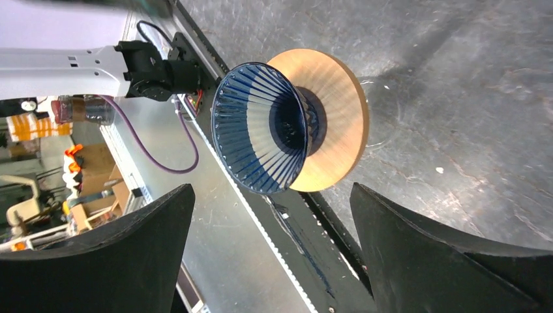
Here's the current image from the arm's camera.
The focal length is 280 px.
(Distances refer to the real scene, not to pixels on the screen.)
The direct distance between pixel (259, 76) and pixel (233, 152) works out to 7 cm.
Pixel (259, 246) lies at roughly 53 cm from the camera.
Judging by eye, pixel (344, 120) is 21 cm from the camera.
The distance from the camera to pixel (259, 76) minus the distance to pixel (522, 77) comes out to -4 cm.
